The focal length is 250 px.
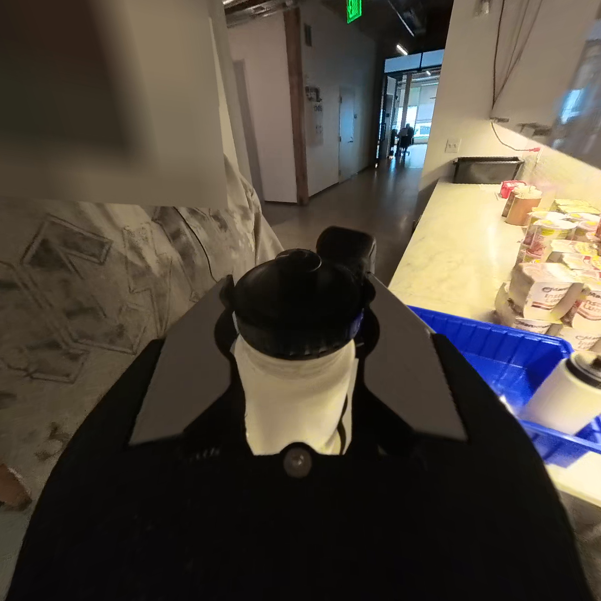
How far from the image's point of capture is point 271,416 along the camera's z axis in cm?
13.9

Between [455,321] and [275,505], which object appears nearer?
[275,505]

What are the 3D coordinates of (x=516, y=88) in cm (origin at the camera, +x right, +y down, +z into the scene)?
(177.1, -174.0, 206.9)

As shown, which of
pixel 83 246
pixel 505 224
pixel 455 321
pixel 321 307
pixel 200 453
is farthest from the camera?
pixel 505 224

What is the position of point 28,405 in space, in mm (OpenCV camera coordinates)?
(-211, 82, 196)

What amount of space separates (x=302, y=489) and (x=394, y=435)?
0.095 feet

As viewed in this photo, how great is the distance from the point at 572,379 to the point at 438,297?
53.7 centimetres

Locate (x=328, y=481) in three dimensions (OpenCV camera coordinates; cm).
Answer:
(0.5, 3.5, 4.9)

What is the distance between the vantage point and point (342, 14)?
4850 millimetres

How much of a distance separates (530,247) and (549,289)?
1.581ft

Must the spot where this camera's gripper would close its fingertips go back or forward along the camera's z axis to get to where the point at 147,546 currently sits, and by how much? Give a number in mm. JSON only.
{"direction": "back", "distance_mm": 112}

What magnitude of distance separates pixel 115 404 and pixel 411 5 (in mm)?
7070

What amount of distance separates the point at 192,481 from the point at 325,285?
0.287 feet

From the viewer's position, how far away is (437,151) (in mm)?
2562

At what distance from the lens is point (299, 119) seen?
14.466 ft

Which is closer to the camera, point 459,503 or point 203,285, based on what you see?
point 459,503

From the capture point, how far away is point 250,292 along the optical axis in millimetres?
120

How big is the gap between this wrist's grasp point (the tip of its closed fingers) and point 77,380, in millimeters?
217

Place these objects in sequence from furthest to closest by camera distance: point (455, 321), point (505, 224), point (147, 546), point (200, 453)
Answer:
point (505, 224) → point (455, 321) → point (200, 453) → point (147, 546)

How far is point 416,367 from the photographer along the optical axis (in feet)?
0.26

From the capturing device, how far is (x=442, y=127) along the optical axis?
2456mm

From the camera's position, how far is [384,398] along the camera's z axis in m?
0.07

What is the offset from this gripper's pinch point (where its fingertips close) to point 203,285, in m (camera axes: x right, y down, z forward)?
(-0.115, -0.003, 0.147)

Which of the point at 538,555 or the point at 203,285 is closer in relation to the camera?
the point at 538,555

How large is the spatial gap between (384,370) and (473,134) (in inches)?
125.13

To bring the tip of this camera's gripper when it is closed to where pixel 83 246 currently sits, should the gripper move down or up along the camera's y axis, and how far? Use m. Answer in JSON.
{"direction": "up", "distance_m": 0.032}

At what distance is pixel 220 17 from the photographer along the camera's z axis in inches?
111.62
